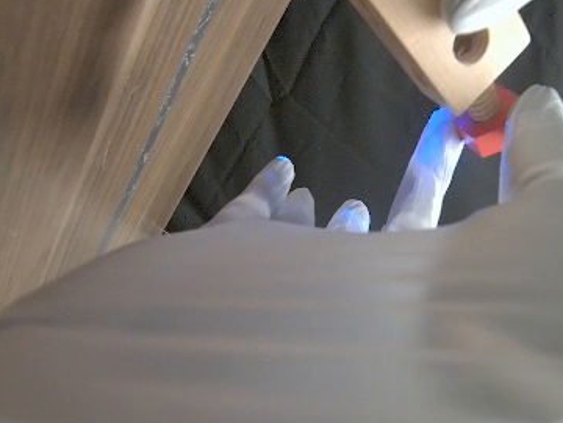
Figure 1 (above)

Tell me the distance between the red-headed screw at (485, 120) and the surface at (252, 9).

About 31.9 centimeters.

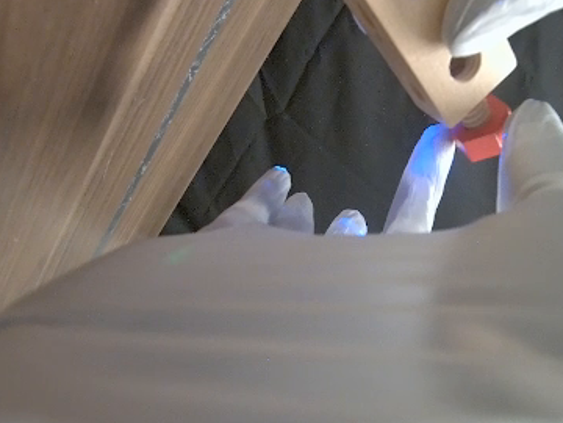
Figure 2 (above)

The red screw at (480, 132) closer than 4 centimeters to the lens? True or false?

False.

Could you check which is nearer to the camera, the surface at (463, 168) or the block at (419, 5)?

The block at (419, 5).

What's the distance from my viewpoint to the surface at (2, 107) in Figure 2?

About 16.3 centimeters.

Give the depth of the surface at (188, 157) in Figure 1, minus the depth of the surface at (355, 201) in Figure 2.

-8.1 centimeters.

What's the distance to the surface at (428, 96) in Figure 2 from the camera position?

About 10.3 centimeters.

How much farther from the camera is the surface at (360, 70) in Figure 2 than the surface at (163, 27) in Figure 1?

28.1 centimeters.

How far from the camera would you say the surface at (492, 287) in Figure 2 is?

About 5.7 centimeters.

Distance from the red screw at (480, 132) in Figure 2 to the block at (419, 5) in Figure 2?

About 4.6 centimeters.

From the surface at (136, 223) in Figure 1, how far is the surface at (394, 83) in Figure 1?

About 40.4 centimeters.

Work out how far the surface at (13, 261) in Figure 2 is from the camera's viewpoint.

About 26.2 centimeters.

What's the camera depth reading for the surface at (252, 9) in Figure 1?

About 37.3 centimeters.

